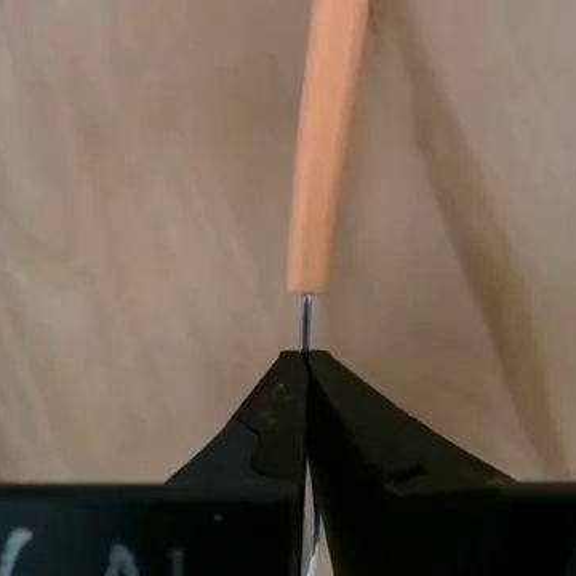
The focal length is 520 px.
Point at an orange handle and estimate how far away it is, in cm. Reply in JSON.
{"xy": [320, 144], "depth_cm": 12.2}
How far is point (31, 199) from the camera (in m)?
0.15
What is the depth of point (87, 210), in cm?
14.5
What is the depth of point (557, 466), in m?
0.11
